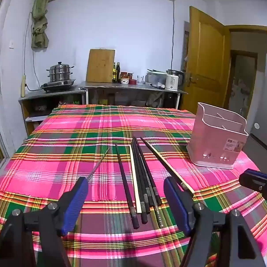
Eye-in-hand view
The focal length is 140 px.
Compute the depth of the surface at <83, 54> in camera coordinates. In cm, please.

Maybe 139.0 cm.

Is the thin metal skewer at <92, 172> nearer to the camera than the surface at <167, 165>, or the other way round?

The closer one is the thin metal skewer at <92, 172>.

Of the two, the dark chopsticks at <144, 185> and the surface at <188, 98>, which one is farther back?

Probably the surface at <188, 98>.

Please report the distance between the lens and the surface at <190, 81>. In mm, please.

The depth is 1492 mm.

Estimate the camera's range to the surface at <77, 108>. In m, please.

Around 0.631 m.

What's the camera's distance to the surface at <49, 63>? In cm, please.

130.1 cm.

